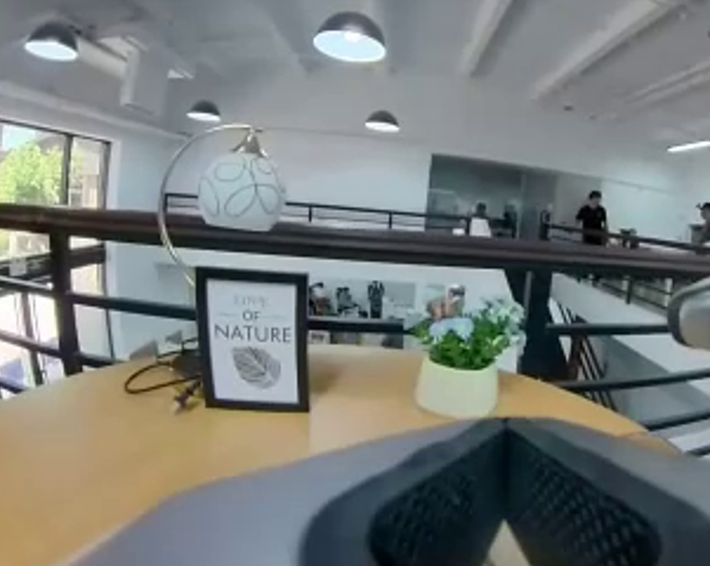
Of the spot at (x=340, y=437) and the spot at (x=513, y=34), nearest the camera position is the spot at (x=340, y=437).
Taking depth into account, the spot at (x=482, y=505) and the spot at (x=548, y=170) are 581.6 centimeters apart.
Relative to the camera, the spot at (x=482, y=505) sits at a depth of 9.4 centimeters.
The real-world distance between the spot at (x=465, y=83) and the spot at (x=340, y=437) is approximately 559.9 centimeters.
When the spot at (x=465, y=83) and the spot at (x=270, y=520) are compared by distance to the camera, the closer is the spot at (x=270, y=520).
